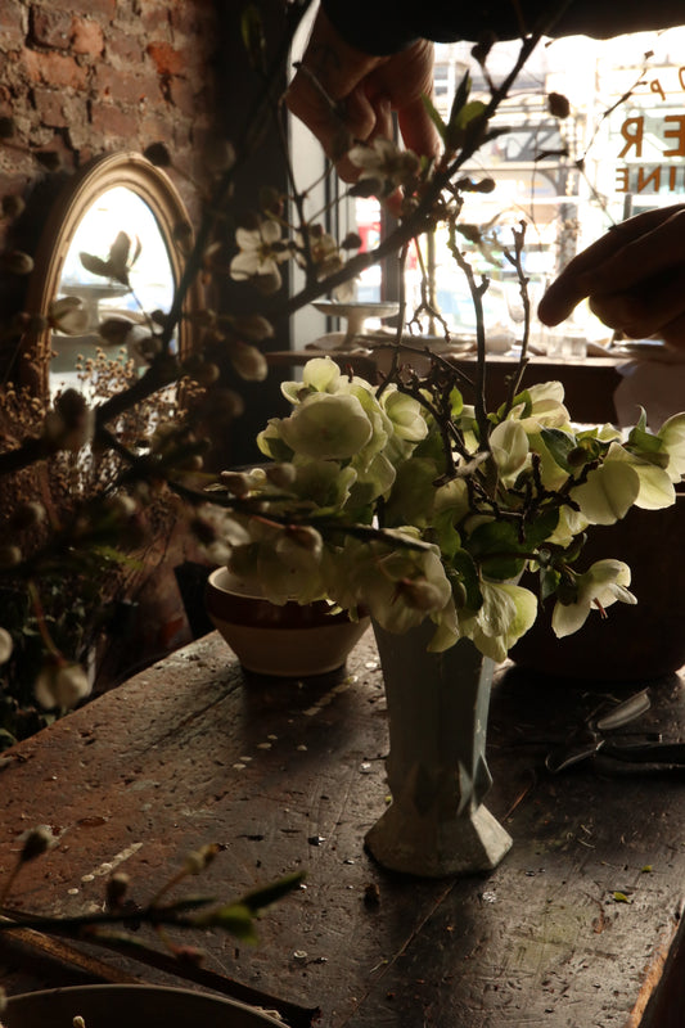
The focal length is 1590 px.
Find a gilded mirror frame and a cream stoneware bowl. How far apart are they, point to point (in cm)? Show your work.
Gilded mirror frame: at (68, 225), depth ≈ 255.8 cm
Cream stoneware bowl: at (279, 630), depth ≈ 185.6 cm
Gap across the image ≈ 70.2 cm
Depth gap = 255.8 − 185.6 = 70.2 cm
Total distance = √(gap across the image² + depth gap²) = √(70.2² + 70.2²) = 99.3 cm
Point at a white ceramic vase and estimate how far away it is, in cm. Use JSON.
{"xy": [436, 760], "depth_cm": 156.0}
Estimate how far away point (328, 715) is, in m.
1.810
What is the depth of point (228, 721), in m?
1.797
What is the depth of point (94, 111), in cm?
270.4
